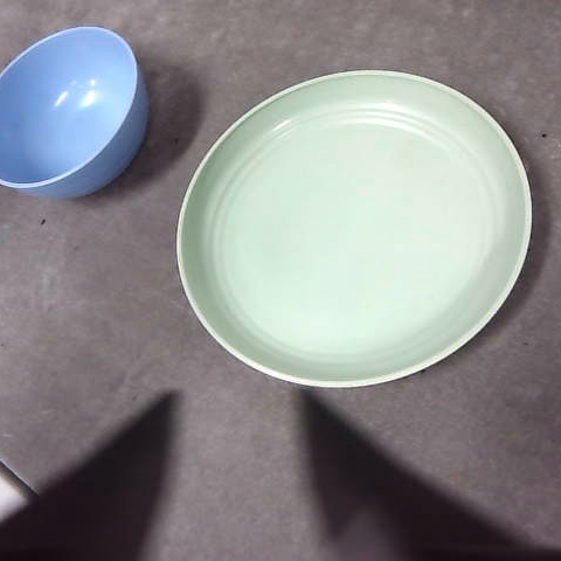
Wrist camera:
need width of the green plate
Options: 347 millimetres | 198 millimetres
198 millimetres

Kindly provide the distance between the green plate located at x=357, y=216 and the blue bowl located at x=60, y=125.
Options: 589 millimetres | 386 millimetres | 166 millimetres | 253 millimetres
253 millimetres

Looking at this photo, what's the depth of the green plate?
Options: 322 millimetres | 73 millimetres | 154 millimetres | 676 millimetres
322 millimetres

